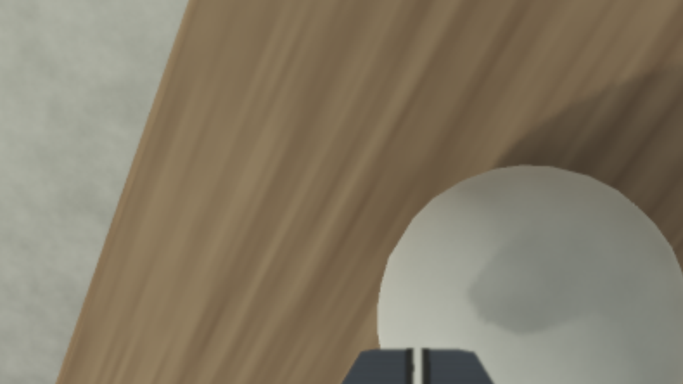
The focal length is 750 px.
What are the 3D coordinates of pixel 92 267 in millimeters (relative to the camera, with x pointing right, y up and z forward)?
(-426, -129, 1336)

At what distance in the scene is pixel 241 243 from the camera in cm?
17.5

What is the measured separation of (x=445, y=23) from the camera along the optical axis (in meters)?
0.141

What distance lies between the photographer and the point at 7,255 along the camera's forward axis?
1349mm

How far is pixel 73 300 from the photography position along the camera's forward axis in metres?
1.382

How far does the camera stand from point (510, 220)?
0.119m

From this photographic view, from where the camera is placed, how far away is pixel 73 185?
125.3cm

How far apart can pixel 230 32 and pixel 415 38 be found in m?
0.036

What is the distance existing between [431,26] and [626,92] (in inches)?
1.59

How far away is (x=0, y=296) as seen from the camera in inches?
55.18

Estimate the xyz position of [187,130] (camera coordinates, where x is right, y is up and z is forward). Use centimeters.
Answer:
(-3.2, 1.3, 16.2)

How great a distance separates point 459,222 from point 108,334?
0.110m

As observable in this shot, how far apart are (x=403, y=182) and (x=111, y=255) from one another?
7.3cm

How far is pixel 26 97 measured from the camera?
3.874 feet
